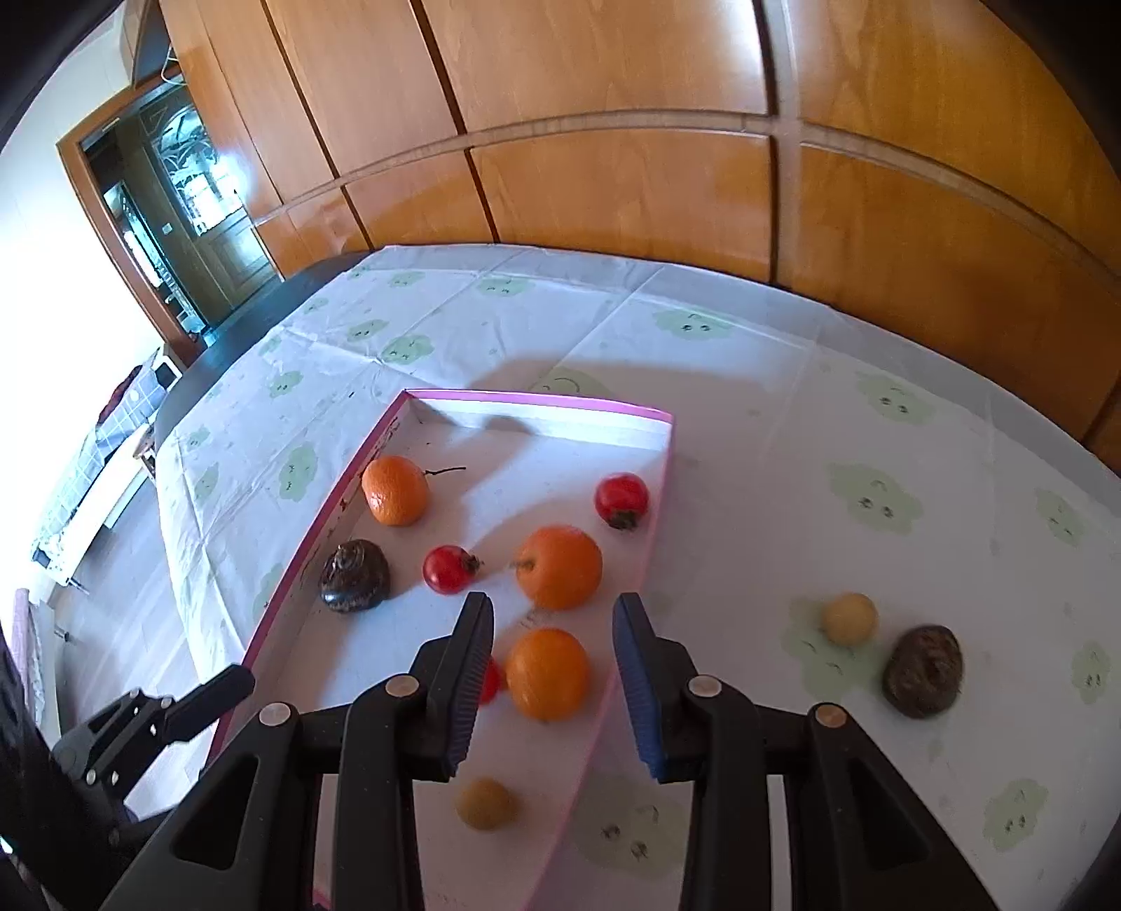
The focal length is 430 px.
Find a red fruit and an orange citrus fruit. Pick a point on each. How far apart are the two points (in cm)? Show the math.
Red fruit: at (621, 495), depth ≈ 20.8 cm
Orange citrus fruit: at (394, 488), depth ≈ 22.6 cm
Difference across the image ≈ 12.0 cm
Depth difference = 22.6 - 20.8 = 1.8 cm
Total distance = √(difference across the image² + depth difference²) = √(12.0² + 1.8²) = 12.1 cm
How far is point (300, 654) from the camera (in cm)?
21.2
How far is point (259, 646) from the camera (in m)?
0.193
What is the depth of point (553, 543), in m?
0.184
